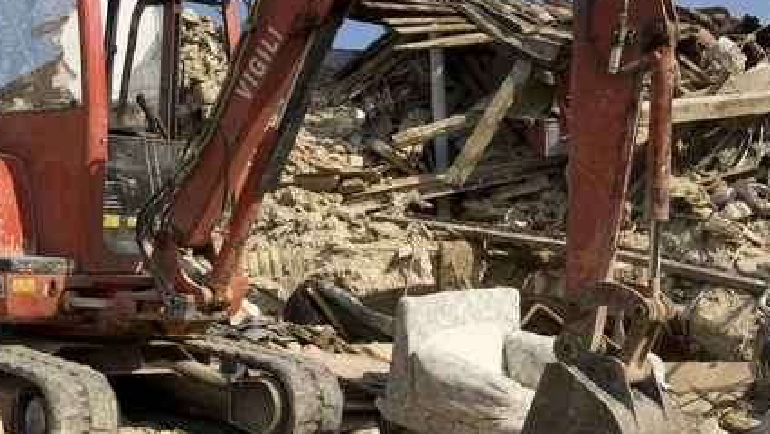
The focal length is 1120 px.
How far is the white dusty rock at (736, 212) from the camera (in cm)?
1226.6
